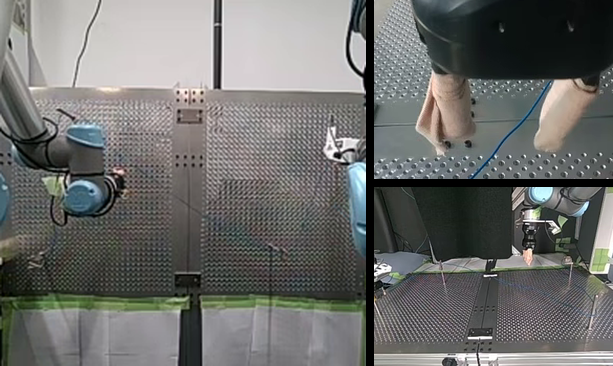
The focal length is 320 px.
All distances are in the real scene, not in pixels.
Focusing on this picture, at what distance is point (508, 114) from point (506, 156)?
0.081 m

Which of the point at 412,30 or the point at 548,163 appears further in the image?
the point at 412,30

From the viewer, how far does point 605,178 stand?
0.393 m

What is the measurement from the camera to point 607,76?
541 mm

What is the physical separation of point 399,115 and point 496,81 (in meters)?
0.172

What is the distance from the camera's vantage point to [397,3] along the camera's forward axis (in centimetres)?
82.5

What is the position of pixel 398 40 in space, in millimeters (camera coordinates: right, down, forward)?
(-203, -105, 687)

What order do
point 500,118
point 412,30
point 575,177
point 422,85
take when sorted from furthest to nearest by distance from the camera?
point 412,30, point 422,85, point 500,118, point 575,177

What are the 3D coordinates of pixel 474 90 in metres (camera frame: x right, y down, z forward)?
(-0.033, 0.002, 0.542)

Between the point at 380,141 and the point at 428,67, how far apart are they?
187 millimetres

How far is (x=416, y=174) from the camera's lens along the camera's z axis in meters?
0.420

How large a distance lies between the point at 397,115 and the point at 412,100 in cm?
3.8

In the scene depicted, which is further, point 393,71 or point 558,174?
point 393,71

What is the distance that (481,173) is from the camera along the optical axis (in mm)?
413

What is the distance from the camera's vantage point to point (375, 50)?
663 millimetres

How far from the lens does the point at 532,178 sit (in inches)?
15.76

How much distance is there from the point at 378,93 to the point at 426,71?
93mm

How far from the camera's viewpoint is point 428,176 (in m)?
0.416

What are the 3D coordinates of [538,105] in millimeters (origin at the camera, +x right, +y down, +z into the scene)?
(70, 25, 502)

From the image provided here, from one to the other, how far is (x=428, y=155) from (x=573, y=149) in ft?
0.663

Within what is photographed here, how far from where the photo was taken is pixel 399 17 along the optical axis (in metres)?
0.767

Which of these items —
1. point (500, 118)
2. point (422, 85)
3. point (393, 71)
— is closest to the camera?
point (500, 118)

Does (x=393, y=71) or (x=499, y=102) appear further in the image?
(x=393, y=71)
